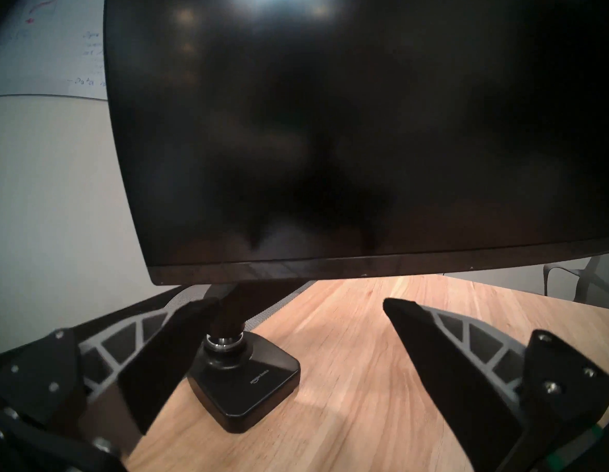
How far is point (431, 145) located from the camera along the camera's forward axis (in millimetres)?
119

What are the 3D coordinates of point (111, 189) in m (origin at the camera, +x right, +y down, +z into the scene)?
(-0.986, -0.235, 1.171)

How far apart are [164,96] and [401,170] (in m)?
0.128

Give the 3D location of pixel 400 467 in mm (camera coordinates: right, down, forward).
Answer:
(79, 191, 174)

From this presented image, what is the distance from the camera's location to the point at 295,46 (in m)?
0.107

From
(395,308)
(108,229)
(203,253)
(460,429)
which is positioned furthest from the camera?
(108,229)

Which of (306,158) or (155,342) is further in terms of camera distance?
(306,158)

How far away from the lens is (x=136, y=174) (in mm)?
134

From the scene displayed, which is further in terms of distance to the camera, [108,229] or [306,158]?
[108,229]

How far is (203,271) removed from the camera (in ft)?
0.503

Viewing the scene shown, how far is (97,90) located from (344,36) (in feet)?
4.779

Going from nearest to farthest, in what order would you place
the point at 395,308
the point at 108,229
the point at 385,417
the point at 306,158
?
the point at 395,308
the point at 306,158
the point at 385,417
the point at 108,229

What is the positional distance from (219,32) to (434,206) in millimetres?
140

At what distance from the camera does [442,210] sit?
13.1cm

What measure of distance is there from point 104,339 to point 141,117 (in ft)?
0.378

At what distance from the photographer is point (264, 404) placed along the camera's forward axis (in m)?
0.212

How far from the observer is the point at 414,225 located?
0.445 feet

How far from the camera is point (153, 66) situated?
114 mm

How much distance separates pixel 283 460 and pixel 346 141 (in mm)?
237

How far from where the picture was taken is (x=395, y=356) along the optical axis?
31.6 cm

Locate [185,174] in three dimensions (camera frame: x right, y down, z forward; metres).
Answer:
(-0.065, -0.033, 0.133)

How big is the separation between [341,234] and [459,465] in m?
0.231

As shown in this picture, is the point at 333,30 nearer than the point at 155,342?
No
